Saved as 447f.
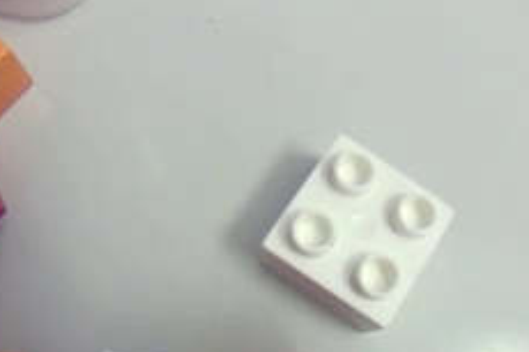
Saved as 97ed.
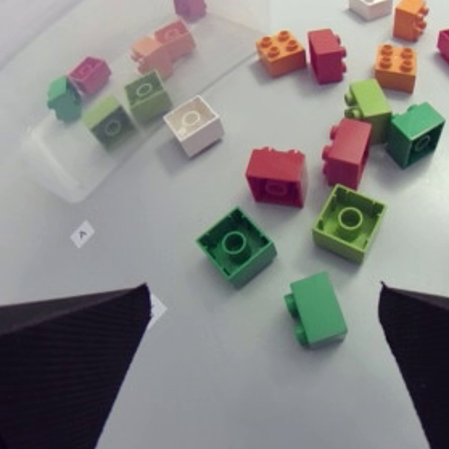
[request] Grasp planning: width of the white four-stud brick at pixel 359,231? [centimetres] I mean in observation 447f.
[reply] 3.1
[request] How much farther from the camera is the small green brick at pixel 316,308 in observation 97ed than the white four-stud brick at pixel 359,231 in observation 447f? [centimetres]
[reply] 5.4
